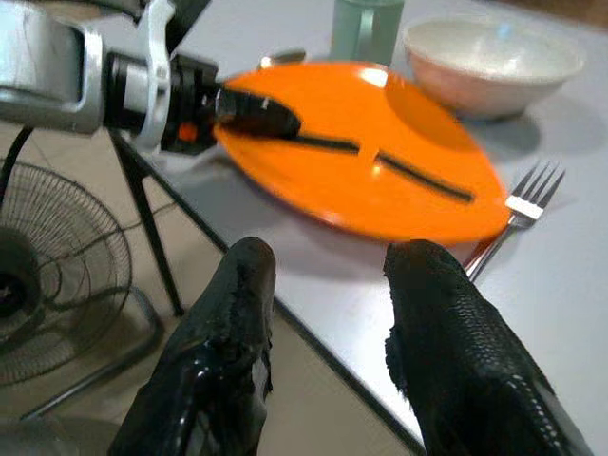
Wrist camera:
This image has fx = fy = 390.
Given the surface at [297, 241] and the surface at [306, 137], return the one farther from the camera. The surface at [306, 137]
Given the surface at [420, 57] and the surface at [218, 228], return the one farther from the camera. The surface at [420, 57]
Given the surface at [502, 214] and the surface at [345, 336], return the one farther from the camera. The surface at [502, 214]
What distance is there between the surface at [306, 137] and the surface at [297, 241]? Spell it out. One hundred one millimetres
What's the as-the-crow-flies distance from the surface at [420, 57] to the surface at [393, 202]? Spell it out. One hundred forty-four millimetres
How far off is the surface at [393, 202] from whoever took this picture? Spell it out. Two hundred seventy-five millimetres
